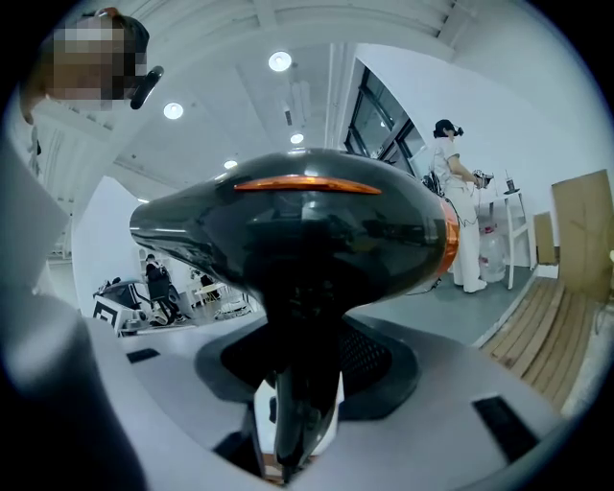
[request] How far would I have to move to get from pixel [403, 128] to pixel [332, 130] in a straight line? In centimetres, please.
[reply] 316.8 centimetres
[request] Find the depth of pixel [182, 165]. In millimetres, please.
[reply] 4382 millimetres
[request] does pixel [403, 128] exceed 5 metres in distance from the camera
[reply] no
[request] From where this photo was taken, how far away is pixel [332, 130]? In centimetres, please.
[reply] 454.3 centimetres
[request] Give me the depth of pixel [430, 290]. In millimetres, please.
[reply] 1259 millimetres
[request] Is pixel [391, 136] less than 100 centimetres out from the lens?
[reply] no
